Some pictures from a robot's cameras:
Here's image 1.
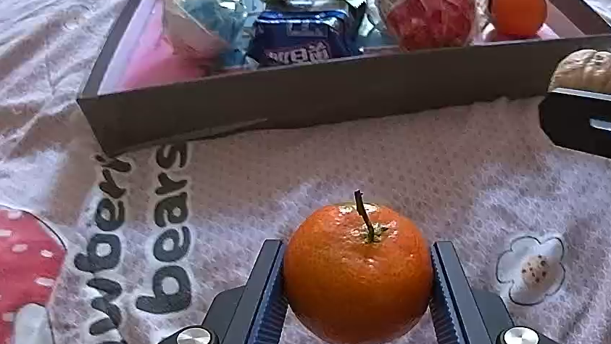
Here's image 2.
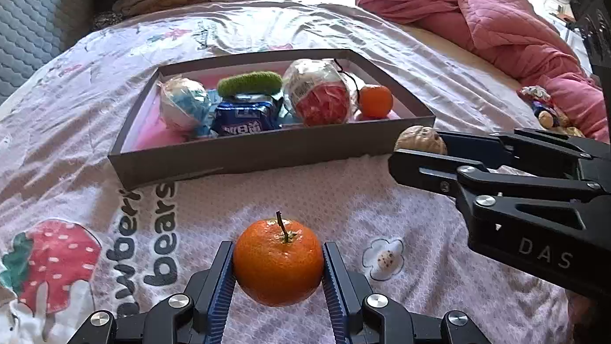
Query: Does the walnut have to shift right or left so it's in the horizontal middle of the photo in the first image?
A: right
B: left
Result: B
